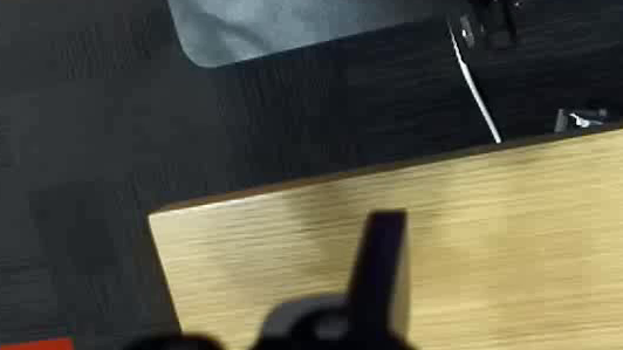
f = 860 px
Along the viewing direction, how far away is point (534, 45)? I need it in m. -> ~1.160 metres
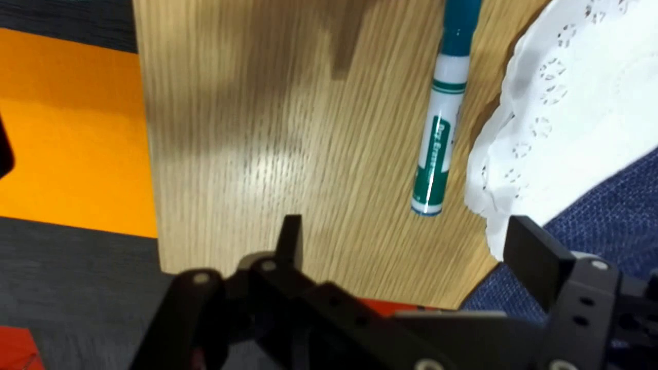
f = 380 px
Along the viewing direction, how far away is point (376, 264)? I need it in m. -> ~0.279 metres
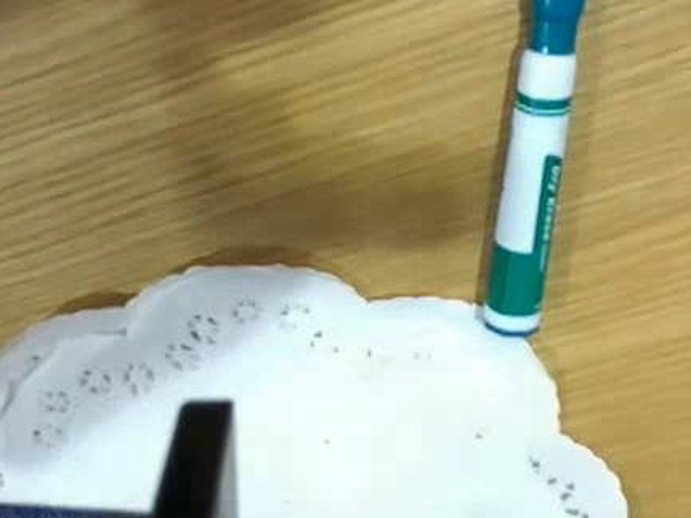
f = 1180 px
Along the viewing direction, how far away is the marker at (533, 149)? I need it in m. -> ~0.364 metres
